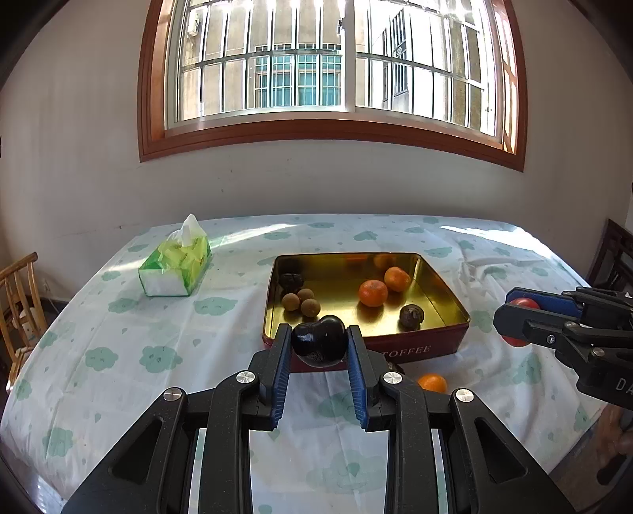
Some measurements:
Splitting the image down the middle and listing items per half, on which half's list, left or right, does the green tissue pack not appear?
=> Right.
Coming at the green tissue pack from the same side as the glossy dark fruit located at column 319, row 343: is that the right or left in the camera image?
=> Right.
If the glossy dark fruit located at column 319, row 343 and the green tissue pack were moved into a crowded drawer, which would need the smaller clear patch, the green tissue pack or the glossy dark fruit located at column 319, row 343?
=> The glossy dark fruit.
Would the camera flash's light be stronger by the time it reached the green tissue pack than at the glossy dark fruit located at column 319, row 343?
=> No.
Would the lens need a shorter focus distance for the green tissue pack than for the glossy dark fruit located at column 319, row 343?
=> No.
